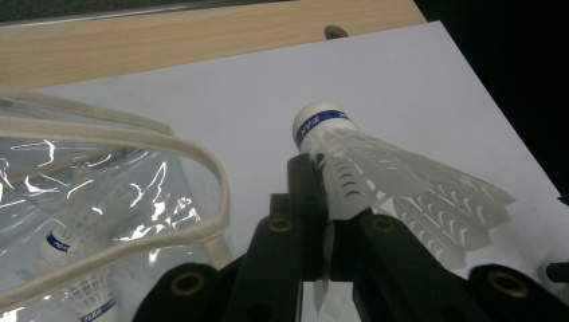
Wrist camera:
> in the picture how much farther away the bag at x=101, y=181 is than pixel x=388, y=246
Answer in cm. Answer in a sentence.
I'd say 22.1 cm.
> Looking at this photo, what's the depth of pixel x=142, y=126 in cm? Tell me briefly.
28.3 cm or so.
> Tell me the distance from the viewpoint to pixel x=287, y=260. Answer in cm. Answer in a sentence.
I'd say 6.1 cm.
